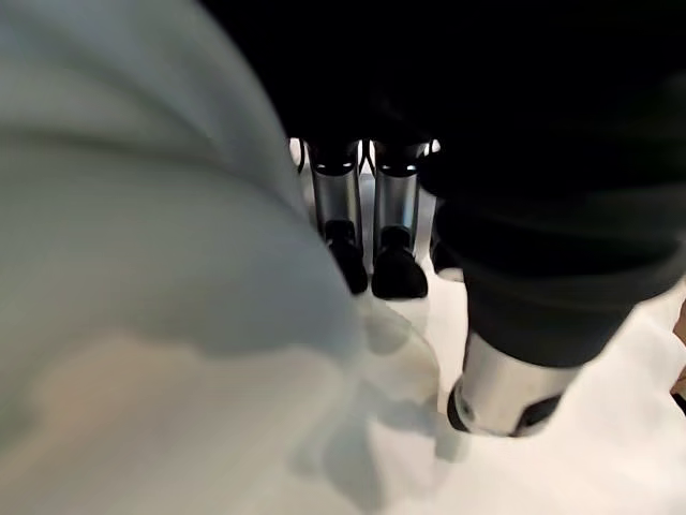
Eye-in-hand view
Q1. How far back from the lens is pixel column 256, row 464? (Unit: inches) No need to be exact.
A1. Estimated at 4in.

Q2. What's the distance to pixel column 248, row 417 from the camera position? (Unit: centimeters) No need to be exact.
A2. About 9cm.

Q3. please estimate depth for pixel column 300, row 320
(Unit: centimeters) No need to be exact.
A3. I'd estimate 10cm.

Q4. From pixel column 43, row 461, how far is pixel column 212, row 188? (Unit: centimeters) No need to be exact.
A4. Straight line: 7cm.

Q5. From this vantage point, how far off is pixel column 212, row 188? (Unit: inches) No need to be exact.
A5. The depth is 3in.

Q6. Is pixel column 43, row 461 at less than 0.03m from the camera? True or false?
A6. false

